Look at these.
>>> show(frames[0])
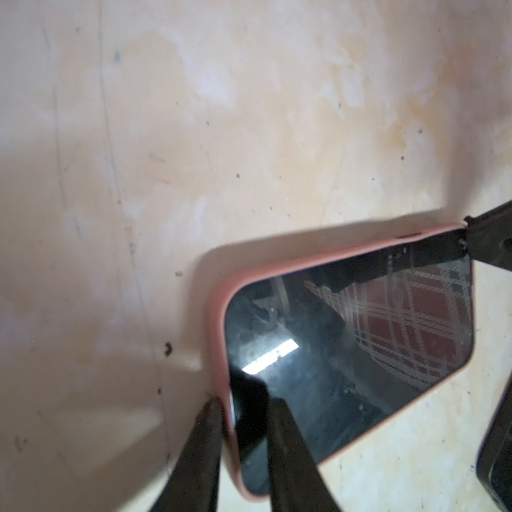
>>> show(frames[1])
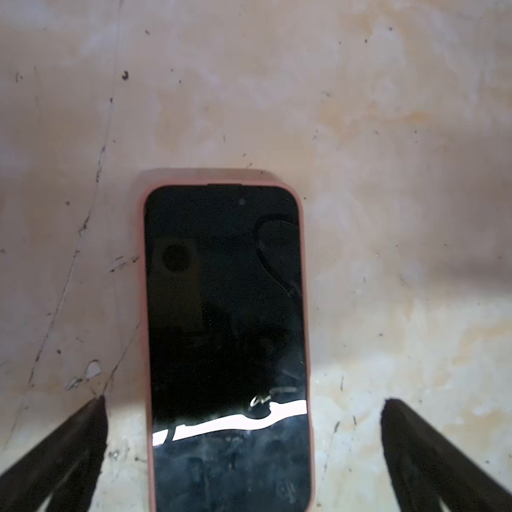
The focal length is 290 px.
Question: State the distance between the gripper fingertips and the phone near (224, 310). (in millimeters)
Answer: 45 millimeters.

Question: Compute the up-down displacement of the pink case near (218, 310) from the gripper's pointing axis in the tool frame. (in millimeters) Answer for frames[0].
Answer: Up: 34 millimeters.

